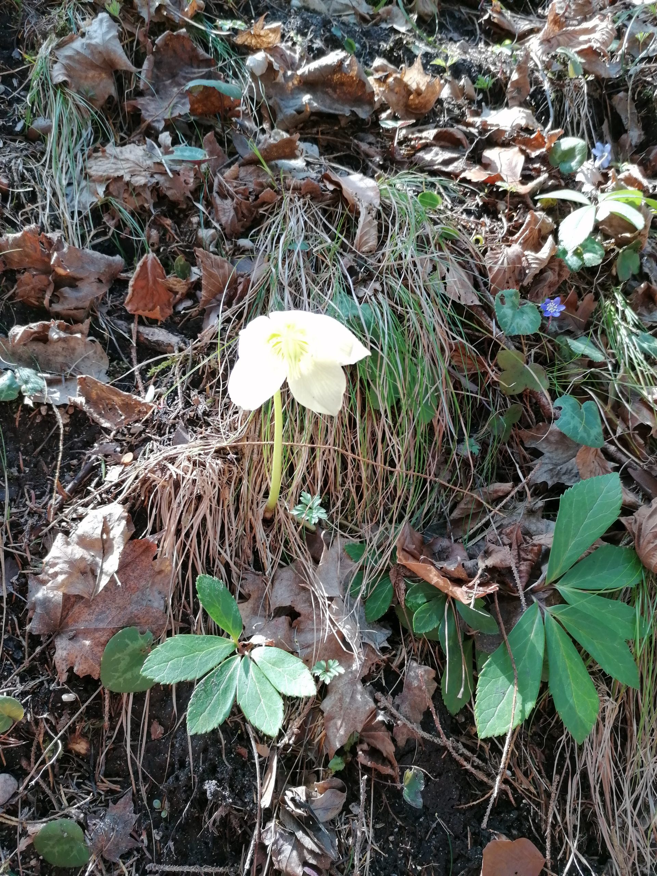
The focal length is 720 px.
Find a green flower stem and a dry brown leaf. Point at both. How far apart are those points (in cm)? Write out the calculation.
Green flower stem: at (276, 457), depth ≈ 37.8 cm
Dry brown leaf: at (103, 609), depth ≈ 37.6 cm
Difference across the image ≈ 12.0 cm
Depth difference = 37.8 - 37.6 = 0.2 cm
Straight-line distance = √(difference across the image² + depth difference²) = √(12.0² + 0.2²) = 12.0 cm
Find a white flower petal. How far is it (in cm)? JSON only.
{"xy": [324, 336], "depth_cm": 34.0}
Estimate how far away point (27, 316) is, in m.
0.45
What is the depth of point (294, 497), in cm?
41.9
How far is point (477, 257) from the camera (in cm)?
48.0
